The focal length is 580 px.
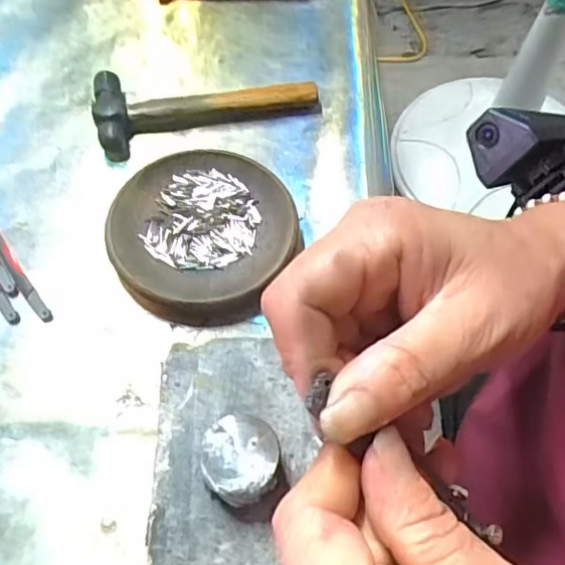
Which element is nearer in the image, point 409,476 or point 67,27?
point 409,476

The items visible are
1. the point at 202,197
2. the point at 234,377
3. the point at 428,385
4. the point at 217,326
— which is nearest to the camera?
the point at 428,385

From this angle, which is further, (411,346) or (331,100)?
(331,100)

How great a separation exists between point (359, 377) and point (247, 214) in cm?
21.6

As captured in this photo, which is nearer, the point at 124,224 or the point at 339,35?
the point at 124,224

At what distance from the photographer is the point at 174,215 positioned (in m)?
0.371

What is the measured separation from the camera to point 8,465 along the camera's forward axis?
0.302m

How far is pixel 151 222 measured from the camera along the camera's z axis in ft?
1.199

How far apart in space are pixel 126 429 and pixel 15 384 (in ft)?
0.223

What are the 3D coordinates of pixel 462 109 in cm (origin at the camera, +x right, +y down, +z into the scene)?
(33.3, -32.0, 107.9)

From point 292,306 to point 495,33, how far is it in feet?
4.456

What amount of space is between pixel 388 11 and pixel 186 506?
1263 millimetres

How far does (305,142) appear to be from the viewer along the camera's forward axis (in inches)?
16.11

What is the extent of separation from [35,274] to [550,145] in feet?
0.943

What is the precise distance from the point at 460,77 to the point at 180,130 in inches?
37.42

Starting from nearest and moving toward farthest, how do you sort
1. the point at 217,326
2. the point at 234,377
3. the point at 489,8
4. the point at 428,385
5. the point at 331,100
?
the point at 428,385, the point at 234,377, the point at 217,326, the point at 331,100, the point at 489,8

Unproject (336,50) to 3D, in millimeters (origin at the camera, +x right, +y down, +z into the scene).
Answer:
(41, -178, 450)

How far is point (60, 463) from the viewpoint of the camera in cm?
30.3

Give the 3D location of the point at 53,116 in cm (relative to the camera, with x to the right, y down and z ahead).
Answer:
(-16.3, -11.8, 41.5)

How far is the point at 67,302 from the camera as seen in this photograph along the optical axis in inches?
13.60

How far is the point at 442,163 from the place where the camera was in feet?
3.515

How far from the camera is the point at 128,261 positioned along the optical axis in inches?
13.48

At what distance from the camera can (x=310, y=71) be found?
43.8 cm
